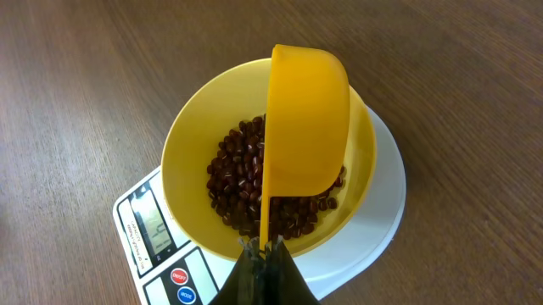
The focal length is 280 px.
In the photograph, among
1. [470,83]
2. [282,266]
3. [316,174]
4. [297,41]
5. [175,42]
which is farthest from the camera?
[175,42]

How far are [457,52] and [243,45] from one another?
0.20 m

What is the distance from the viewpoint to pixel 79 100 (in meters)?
0.32

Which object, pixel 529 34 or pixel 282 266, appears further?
pixel 529 34

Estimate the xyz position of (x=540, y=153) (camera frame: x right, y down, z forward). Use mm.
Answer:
(193, 1, 194)

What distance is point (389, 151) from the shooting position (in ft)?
0.59

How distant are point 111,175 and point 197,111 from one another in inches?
5.94

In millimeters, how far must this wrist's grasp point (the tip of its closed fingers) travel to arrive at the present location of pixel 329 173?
42

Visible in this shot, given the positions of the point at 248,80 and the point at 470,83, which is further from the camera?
the point at 470,83

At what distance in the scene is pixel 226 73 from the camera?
0.17 m

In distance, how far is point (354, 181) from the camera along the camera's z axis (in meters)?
0.15

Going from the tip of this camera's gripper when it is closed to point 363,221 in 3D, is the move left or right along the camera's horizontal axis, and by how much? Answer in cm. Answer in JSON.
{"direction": "right", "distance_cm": 5.8}

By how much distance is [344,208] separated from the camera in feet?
0.50

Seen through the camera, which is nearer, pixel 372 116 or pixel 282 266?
pixel 282 266

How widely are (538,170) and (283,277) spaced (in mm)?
224

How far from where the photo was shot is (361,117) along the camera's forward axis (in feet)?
0.48

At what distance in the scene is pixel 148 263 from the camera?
0.21m

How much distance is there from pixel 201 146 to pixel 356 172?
0.10m

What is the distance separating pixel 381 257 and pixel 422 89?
0.471ft

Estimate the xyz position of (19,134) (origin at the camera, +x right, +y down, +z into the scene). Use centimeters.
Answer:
(-29.6, -2.1, 32.4)

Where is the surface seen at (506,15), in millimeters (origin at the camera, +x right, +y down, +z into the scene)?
(209, -120, 240)

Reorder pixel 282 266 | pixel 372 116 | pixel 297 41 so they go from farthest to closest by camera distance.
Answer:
1. pixel 297 41
2. pixel 372 116
3. pixel 282 266

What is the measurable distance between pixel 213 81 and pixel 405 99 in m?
0.16

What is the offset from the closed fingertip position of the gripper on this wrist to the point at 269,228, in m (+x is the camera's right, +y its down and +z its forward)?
(0.000, 0.012, 0.074)

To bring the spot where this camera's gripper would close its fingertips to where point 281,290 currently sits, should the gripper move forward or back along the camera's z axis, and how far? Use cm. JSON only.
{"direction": "back", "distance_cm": 3.4}

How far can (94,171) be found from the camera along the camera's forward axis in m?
0.28

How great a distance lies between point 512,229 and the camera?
182 mm
